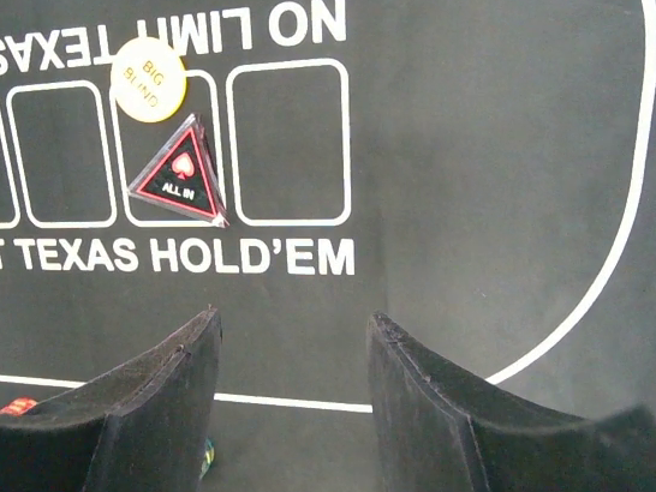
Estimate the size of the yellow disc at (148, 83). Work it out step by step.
Physical size ≈ 4.9 cm
Edges: (148, 37), (148, 121)
Apparent size = 121 - 37 = 84 px
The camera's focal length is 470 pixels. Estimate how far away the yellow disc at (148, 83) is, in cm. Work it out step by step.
Distance = focal length × physical size / apparent size = 470 × 4.9 / 84 = 27.4 cm
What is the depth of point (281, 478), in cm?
34.5
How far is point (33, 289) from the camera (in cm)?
35.0
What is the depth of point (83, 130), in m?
0.307
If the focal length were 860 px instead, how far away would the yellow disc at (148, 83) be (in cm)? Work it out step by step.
Distance = focal length × physical size / apparent size = 860 × 4.9 / 84 = 50.2 cm
